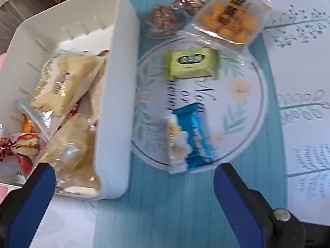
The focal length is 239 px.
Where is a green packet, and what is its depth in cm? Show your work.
Pixel: (191, 65)
Endpoints: (166, 64), (218, 61)
Apparent span = sqrt((218 - 166)^2 + (64 - 61)^2) = 52 px
True span ≈ 7.3 cm
Depth = focal length * true span / apparent span = 239 * 7.3 / 52 = 33.6 cm
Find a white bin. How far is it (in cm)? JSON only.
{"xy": [118, 82], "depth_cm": 28.6}
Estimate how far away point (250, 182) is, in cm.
22.8
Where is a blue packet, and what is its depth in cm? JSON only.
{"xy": [189, 141], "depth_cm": 26.0}
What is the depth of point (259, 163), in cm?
23.2
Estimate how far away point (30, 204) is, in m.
0.087
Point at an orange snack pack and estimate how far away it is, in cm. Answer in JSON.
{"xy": [230, 16], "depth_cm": 28.2}
